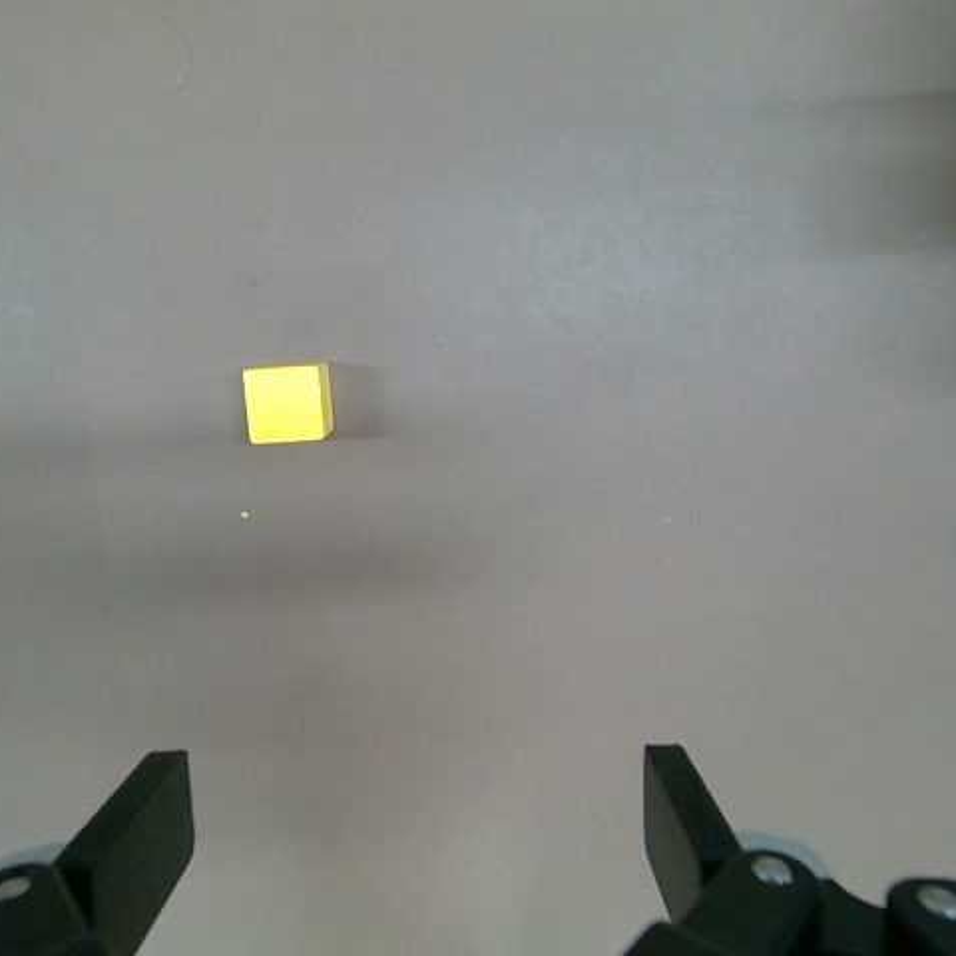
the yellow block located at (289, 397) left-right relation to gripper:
left
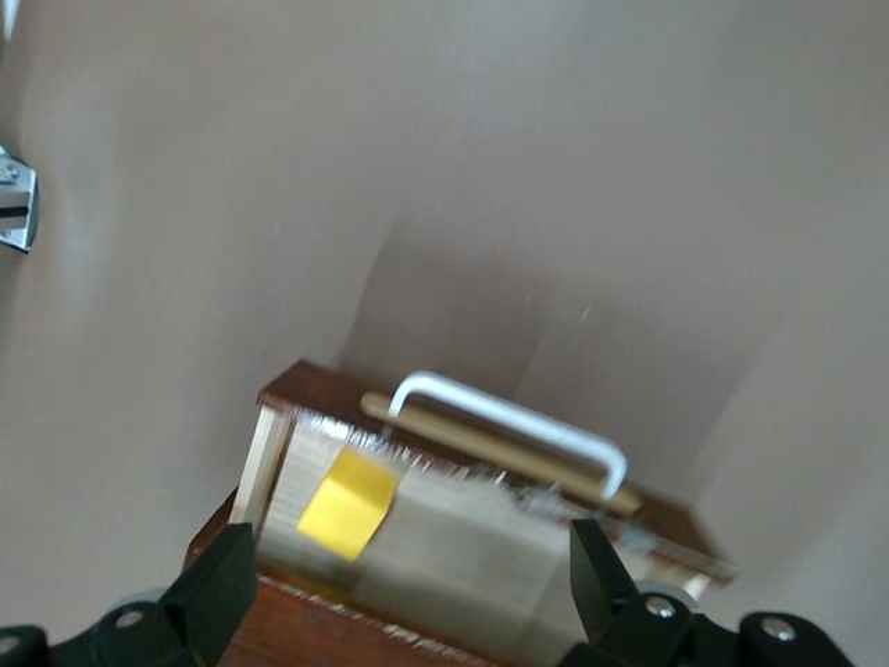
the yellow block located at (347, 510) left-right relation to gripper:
left
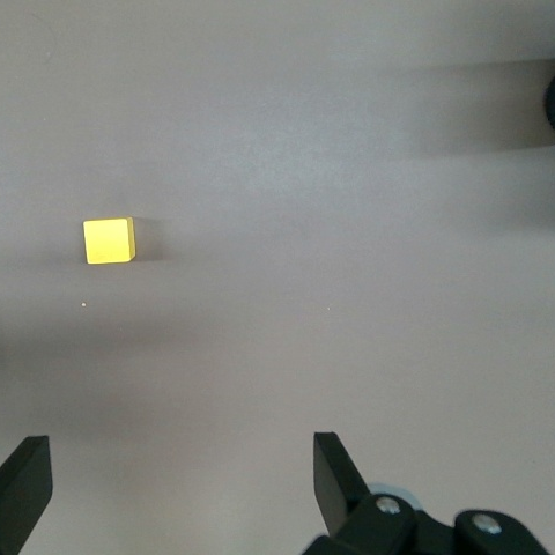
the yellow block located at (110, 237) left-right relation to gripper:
left
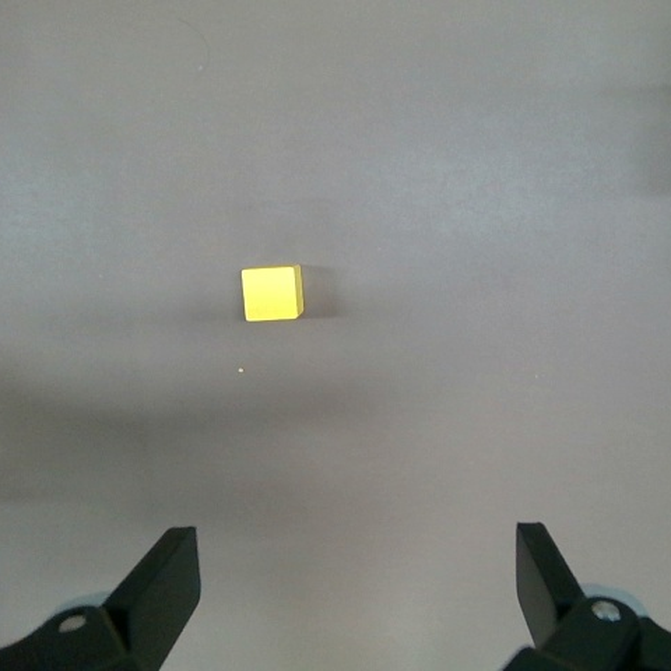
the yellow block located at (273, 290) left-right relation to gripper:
left
